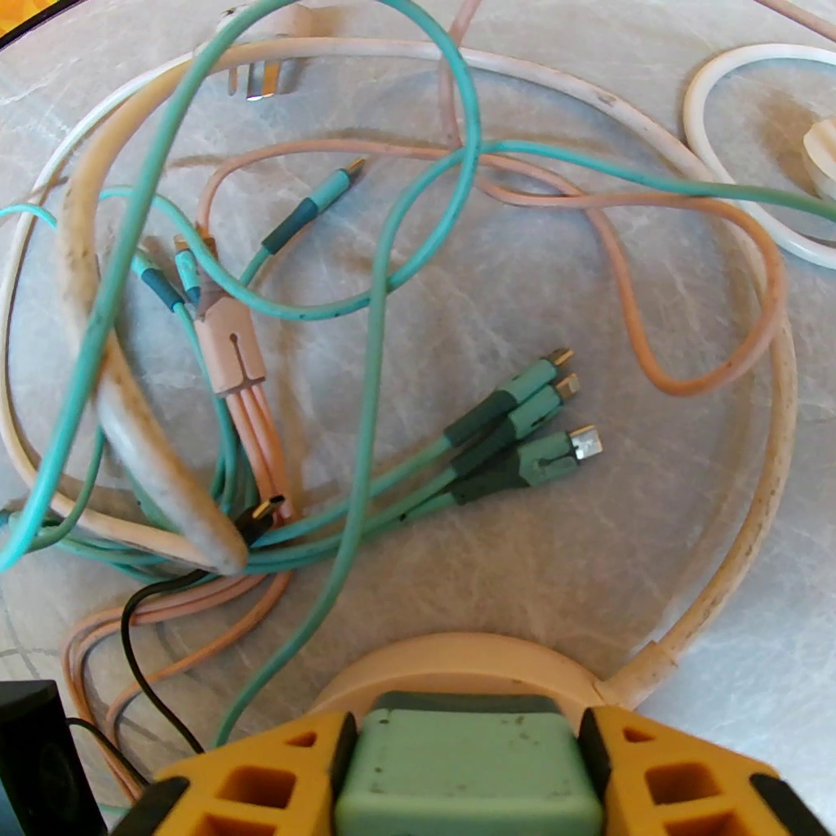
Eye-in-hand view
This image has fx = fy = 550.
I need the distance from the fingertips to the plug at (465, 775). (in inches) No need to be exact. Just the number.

1

